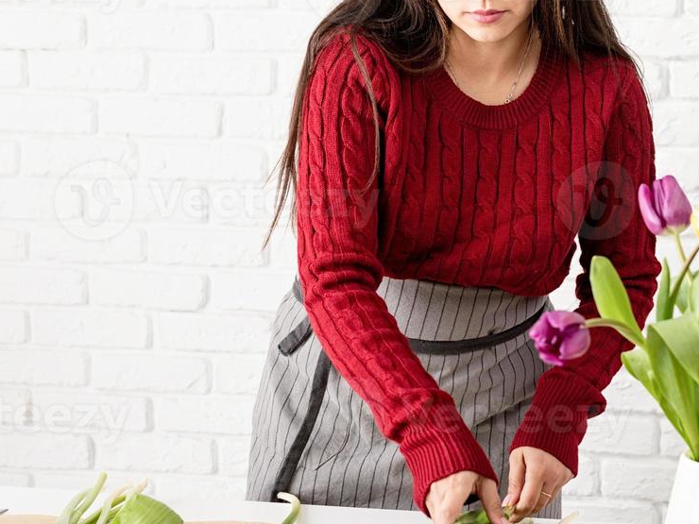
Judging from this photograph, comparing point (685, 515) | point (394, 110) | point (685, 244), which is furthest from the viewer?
point (685, 244)

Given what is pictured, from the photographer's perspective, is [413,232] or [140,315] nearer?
[413,232]

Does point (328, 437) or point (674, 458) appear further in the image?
point (674, 458)

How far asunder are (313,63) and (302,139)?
9cm

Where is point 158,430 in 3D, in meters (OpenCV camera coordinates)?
(-0.37, 0.32, 2.46)

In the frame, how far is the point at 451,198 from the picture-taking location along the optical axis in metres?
1.44

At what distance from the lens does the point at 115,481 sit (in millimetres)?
2422

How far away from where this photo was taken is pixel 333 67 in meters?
1.38

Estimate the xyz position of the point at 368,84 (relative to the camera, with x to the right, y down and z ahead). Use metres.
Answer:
(0.02, -0.19, 1.37)

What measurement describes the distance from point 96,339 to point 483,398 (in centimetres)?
114

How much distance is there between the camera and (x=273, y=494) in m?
1.57

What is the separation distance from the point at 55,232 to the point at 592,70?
1287 mm

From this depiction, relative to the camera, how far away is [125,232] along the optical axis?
240 cm

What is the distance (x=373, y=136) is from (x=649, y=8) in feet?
3.10

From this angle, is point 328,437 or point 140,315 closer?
point 328,437

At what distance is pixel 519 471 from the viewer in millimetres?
1267

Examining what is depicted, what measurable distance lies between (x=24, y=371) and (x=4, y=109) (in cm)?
51

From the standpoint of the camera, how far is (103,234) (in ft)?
7.92

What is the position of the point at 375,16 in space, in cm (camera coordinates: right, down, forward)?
(3, -28, 144)

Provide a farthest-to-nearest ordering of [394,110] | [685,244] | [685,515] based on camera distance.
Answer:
[685,244] → [394,110] → [685,515]

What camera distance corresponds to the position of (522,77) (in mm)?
1488

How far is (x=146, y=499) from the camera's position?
3.82 ft

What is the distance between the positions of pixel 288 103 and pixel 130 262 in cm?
43
